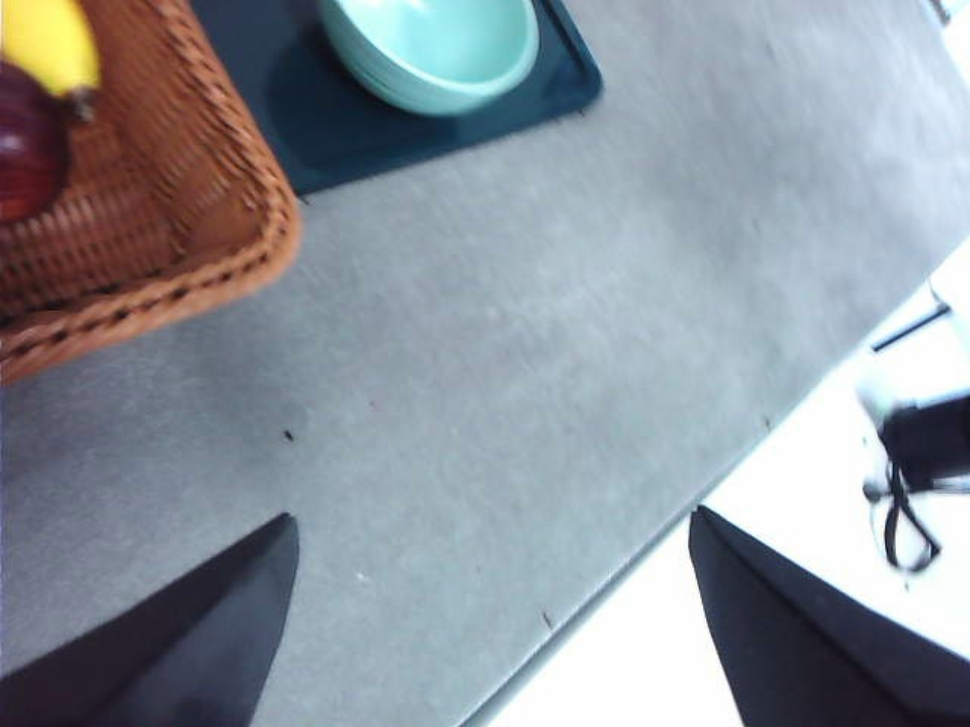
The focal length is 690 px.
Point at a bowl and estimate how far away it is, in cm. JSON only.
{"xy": [435, 56], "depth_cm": 41.4}
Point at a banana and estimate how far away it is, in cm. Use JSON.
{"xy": [46, 37], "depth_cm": 26.4}
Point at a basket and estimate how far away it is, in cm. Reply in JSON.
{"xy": [173, 220], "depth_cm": 30.3}
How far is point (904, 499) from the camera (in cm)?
51.1
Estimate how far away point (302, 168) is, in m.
0.35
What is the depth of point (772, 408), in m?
0.48
